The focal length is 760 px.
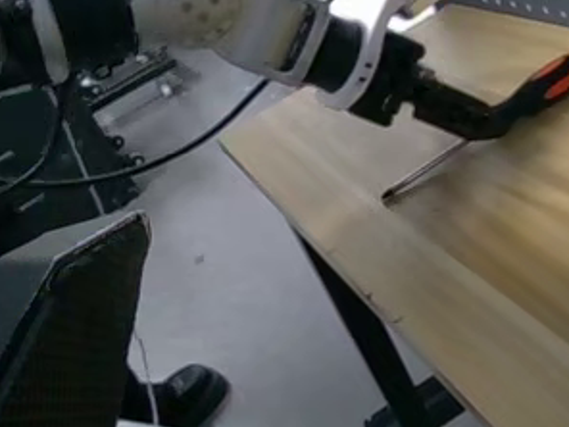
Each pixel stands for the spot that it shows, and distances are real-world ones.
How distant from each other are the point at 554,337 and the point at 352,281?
0.148m

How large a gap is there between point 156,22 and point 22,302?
36.1 centimetres

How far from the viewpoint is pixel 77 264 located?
82 millimetres

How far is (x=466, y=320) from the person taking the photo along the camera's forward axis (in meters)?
0.402

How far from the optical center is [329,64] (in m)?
0.468

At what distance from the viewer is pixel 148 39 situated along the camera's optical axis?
421mm

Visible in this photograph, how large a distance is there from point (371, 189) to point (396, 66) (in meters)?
0.111

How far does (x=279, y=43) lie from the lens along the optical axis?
0.453 meters

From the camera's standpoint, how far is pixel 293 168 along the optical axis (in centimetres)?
65.2

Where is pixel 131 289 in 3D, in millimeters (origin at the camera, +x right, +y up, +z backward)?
(-19, -10, -98)

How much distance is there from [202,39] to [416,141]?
0.718 feet

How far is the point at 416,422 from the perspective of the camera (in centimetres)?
93.1

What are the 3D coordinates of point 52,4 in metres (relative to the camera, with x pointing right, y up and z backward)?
(-0.118, 0.108, -0.393)

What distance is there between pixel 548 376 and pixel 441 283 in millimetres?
103

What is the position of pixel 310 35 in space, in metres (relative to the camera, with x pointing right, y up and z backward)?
(0.017, 0.109, -0.457)

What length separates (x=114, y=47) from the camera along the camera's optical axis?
41.3 cm

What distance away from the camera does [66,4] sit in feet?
1.298
